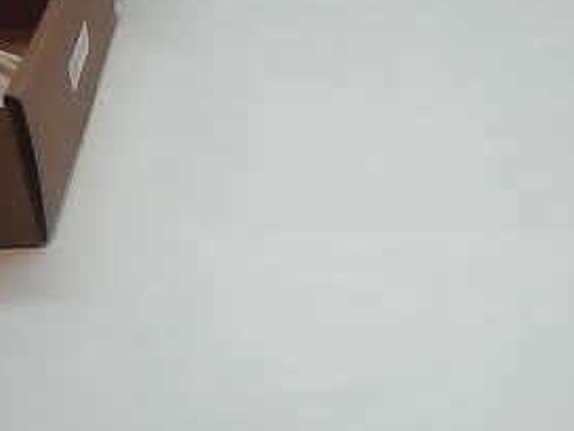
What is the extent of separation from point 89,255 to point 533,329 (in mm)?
156

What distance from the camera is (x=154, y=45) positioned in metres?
0.48

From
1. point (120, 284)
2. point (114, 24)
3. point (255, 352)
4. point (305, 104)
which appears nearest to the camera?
point (255, 352)

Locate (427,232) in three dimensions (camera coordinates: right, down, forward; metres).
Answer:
(0.052, 0.006, 0.350)

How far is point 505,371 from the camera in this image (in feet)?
0.96

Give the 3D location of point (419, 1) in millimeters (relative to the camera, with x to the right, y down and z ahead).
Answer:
(72, -116, 512)

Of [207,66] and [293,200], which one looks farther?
[207,66]

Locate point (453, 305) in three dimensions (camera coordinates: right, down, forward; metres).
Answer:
(0.055, 0.030, 0.317)

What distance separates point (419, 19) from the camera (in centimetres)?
49.2

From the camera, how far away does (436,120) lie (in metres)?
0.41

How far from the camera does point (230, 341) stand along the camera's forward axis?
1.013 feet

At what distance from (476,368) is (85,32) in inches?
9.13

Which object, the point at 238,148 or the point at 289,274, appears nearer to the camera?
the point at 289,274

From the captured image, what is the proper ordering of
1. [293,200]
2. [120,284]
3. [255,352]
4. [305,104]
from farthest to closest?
[305,104], [293,200], [120,284], [255,352]

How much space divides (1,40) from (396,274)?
25.7 centimetres

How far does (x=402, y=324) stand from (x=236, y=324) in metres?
0.05

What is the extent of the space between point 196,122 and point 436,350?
0.17 meters

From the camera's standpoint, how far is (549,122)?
40.8 centimetres

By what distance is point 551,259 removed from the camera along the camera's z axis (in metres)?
0.33

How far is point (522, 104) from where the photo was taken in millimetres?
420

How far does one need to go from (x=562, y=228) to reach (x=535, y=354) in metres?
0.07

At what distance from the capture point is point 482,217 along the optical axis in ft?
1.17

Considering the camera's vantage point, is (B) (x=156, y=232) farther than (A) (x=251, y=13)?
No
